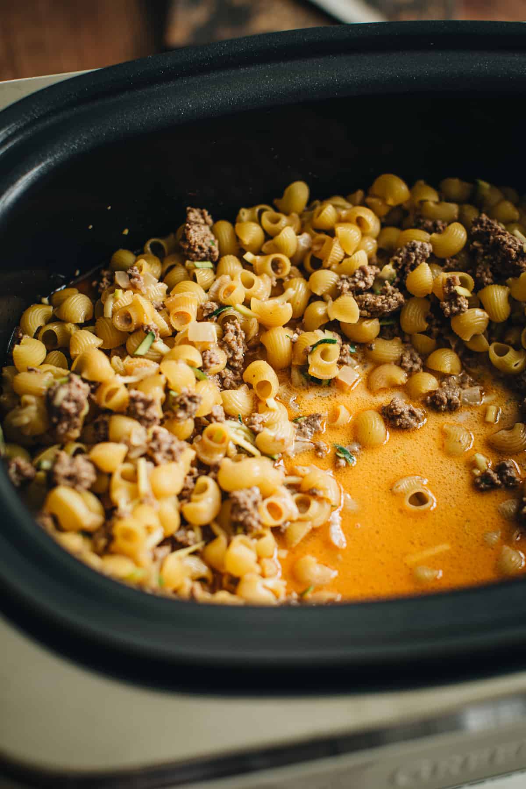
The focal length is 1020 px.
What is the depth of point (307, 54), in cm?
45.0
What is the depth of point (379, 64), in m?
0.450
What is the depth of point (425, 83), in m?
0.450
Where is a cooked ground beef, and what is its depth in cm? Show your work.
Pixel: (68, 407)
Opposite edges: (62, 442), (72, 372)
Apparent size = √((72 - 62)² + (442 - 372)²) = 71 px
Actual size ≈ 2.8 cm
Distance = focal length × actual size / apparent size = 1020 × 2.8 / 71 = 40.2 cm
